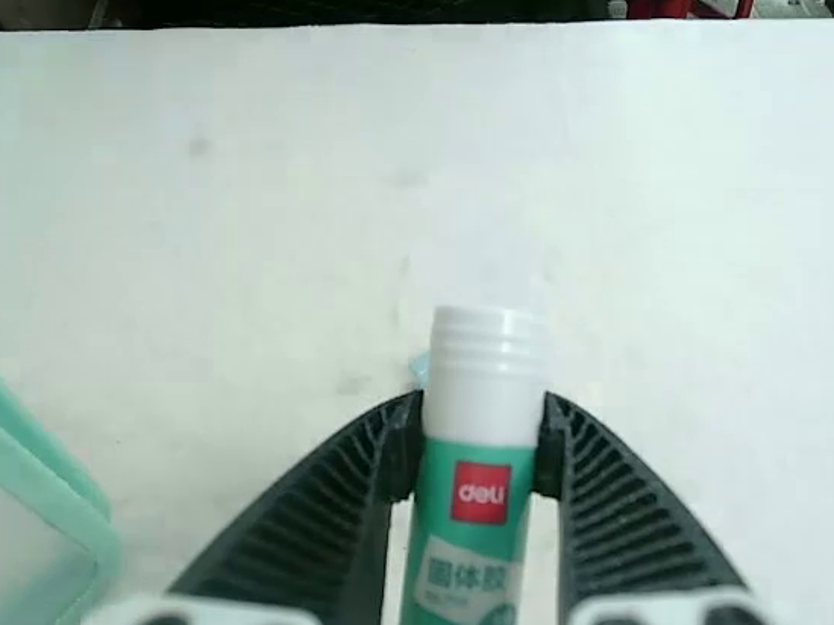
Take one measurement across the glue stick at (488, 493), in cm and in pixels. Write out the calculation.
Actual size ~ 2.1 cm
Opposite edges: (416, 486), (529, 498)
Apparent size = sqrt((529 - 416)**2 + (498 - 486)**2) = 114 px
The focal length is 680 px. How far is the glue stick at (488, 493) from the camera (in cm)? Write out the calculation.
Depth = focal length * actual size / apparent size = 680 * 2.1 / 114 = 12.5 cm
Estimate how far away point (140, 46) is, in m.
0.407
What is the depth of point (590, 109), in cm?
39.7
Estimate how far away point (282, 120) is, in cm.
37.6
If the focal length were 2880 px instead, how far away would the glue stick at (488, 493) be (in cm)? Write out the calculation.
Depth = focal length * actual size / apparent size = 2880 * 2.1 / 114 = 53.1 cm
